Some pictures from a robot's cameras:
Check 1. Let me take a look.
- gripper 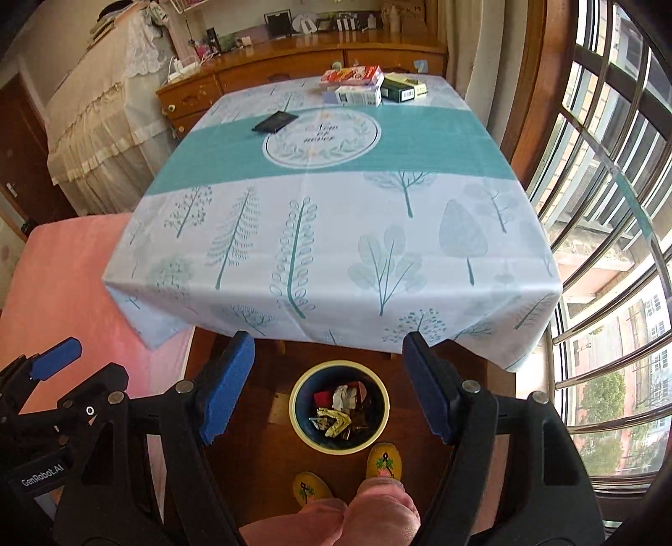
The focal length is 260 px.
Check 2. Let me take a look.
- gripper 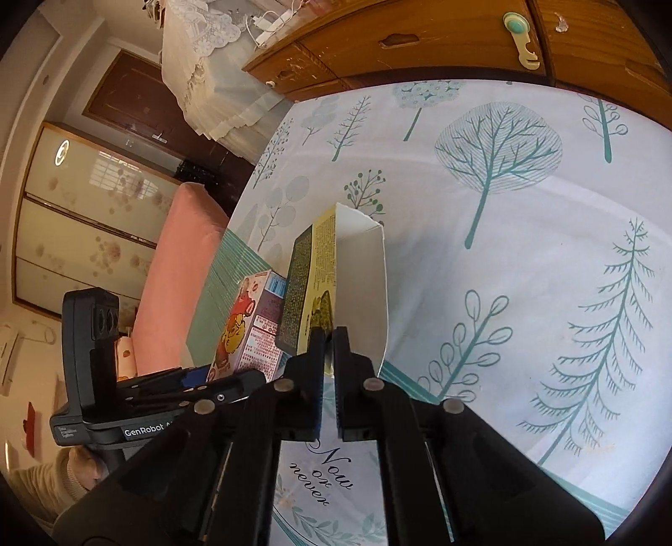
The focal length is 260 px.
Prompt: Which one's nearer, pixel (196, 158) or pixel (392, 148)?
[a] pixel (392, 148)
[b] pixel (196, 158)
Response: [a]

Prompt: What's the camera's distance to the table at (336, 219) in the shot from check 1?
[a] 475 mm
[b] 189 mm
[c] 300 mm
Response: [c]

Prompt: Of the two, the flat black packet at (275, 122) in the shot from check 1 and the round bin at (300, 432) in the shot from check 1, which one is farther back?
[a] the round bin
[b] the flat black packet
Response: [a]

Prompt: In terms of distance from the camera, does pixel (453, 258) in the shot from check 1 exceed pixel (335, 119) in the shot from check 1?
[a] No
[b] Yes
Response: [a]

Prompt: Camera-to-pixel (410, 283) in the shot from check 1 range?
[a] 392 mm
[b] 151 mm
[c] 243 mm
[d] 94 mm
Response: [c]

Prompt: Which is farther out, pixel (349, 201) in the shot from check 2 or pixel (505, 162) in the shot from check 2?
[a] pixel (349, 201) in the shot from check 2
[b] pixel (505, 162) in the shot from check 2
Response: [a]

